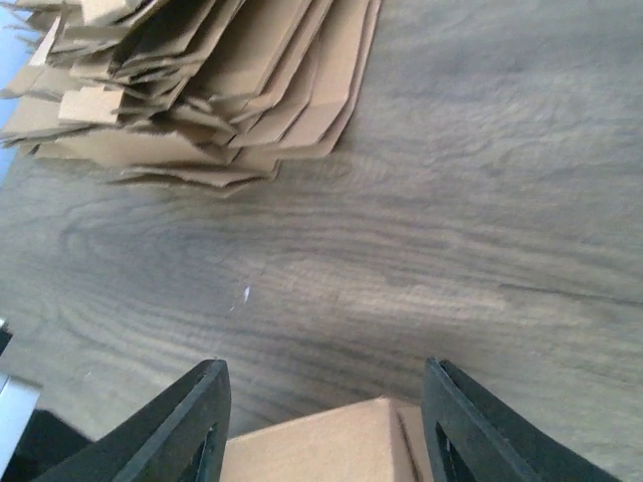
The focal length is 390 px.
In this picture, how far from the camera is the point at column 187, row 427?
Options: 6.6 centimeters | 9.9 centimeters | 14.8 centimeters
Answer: 6.6 centimeters
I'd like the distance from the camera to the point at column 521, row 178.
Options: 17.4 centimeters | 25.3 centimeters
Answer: 25.3 centimeters
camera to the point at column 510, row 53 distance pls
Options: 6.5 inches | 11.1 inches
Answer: 11.1 inches
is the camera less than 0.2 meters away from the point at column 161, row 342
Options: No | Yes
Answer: No
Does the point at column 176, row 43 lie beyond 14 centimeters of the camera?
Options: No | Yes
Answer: Yes
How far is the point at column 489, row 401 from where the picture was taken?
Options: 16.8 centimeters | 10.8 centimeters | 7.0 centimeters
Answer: 7.0 centimeters
